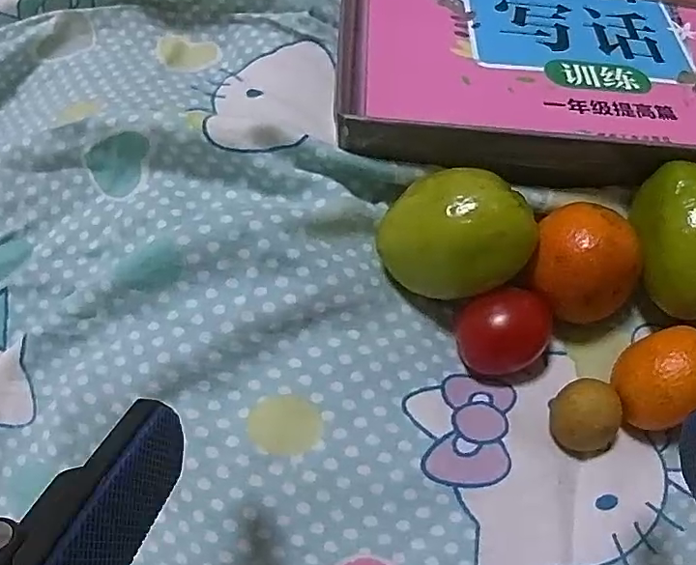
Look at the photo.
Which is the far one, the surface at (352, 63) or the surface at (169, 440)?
the surface at (352, 63)
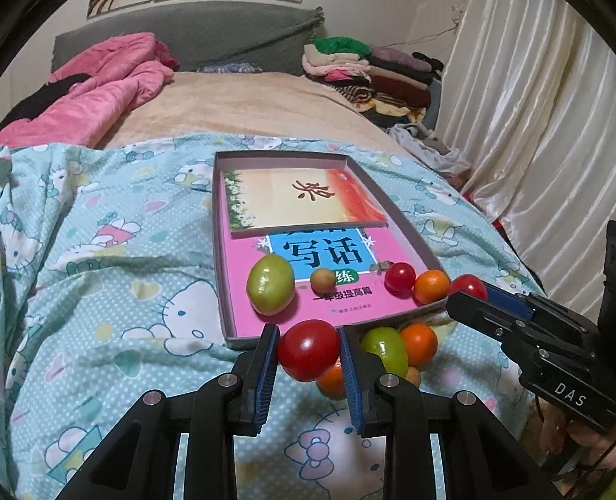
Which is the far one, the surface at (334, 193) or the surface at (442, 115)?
the surface at (442, 115)
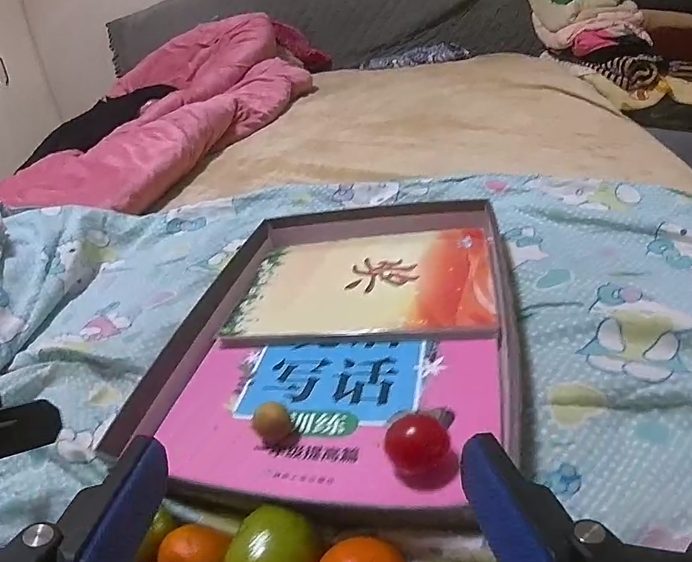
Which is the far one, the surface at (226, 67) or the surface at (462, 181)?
the surface at (226, 67)
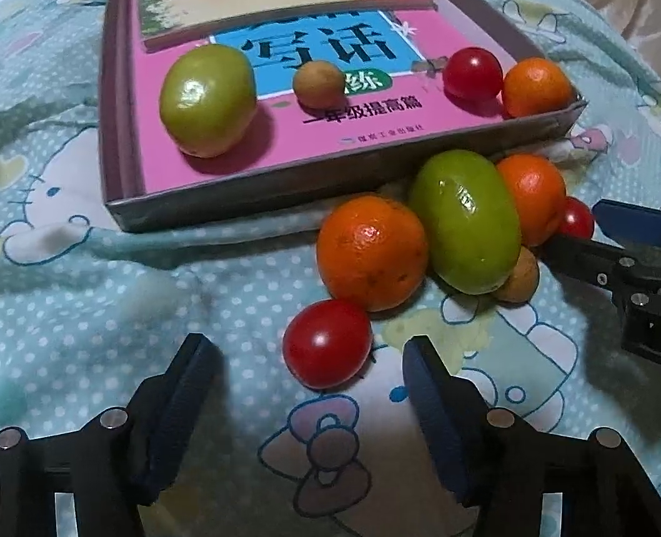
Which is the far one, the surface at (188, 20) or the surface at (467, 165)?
the surface at (188, 20)
